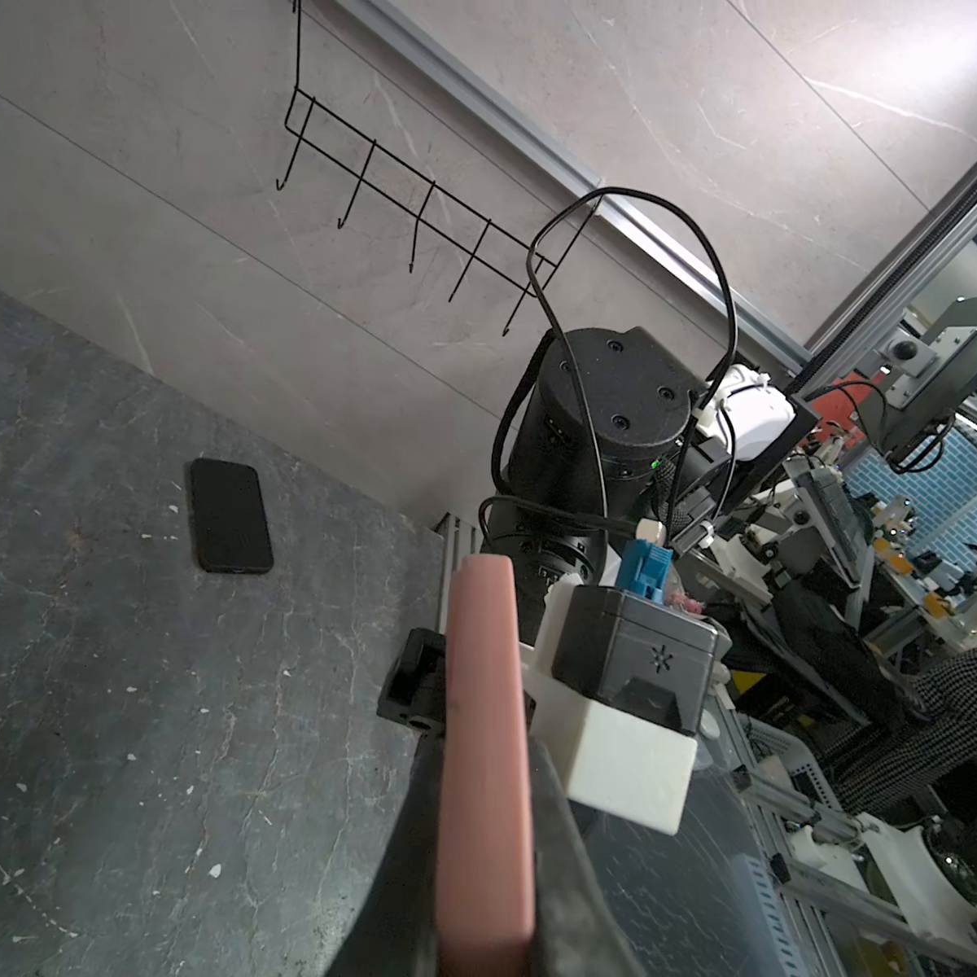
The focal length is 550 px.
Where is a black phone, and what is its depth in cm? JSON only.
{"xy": [228, 517], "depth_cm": 60.0}
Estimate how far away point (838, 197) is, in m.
0.648
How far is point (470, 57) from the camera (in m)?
0.592
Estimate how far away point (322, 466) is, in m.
0.837
